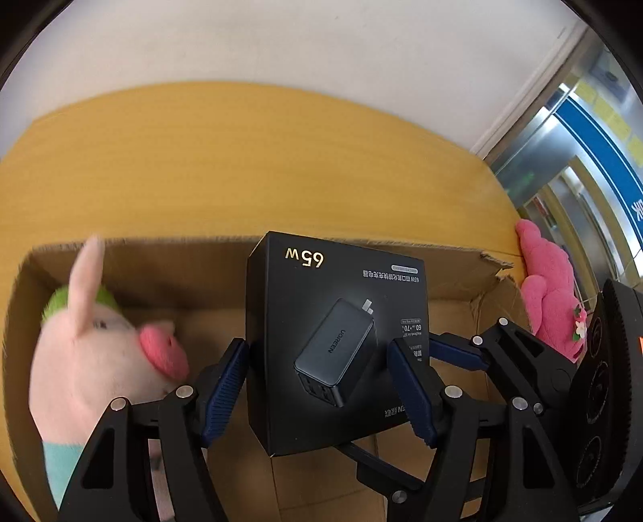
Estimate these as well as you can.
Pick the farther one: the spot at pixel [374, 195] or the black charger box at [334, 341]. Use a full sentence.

Between the spot at pixel [374, 195] and the black charger box at [334, 341], the one lying at greater depth is the spot at pixel [374, 195].

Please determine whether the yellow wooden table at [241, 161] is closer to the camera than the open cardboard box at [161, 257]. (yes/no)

No

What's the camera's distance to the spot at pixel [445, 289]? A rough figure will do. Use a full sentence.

The spot at pixel [445, 289] sits 234 millimetres from the camera.

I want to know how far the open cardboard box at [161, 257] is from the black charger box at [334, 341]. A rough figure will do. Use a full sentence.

Going straight from the open cardboard box at [161, 257] to the black charger box at [334, 341] covers 114 millimetres.

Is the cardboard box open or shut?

The cardboard box is open at the top.

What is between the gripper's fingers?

A black box marked 65W is between the gripper's fingers.

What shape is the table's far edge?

The table's far edge looks curved.

